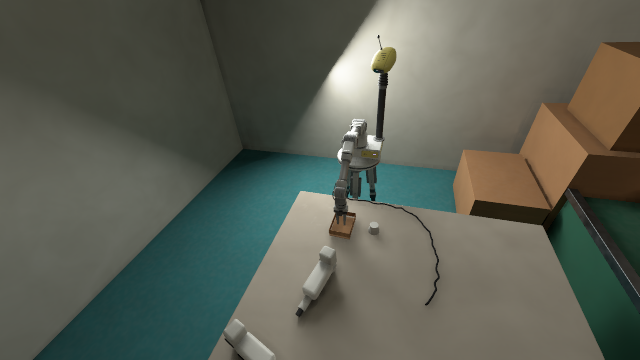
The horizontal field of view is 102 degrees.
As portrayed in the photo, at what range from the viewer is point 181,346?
187.0 cm

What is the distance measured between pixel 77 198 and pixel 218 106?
185.3 cm

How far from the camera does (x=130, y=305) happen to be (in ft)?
7.04

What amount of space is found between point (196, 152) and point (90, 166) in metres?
1.14

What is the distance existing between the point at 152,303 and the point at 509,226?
104.94 inches

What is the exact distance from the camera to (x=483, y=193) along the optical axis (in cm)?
219.6

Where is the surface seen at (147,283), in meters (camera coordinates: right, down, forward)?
(-1.504, 0.903, 2.295)

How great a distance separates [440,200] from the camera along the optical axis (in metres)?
2.85

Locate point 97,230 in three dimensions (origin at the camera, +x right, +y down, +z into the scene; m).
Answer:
(-1.842, 0.418, 2.180)

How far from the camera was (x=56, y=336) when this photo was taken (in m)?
1.99

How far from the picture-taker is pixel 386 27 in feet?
8.35

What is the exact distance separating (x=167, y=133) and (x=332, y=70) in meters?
1.88

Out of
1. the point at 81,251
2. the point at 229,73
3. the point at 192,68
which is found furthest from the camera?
the point at 229,73

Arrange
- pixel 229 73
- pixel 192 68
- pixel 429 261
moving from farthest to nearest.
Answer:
pixel 229 73 → pixel 192 68 → pixel 429 261

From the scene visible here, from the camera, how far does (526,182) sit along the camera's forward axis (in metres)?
2.27

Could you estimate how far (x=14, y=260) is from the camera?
171.4 cm

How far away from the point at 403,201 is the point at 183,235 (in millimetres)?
2350

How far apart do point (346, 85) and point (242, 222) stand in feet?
6.26

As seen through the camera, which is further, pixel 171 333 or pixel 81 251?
pixel 81 251

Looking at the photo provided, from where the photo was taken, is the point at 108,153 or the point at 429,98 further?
the point at 429,98

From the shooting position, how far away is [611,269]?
1.51 meters

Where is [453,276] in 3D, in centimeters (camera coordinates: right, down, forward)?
(68.5, 49.5, 135.1)

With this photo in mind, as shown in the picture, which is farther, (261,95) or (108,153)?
(261,95)
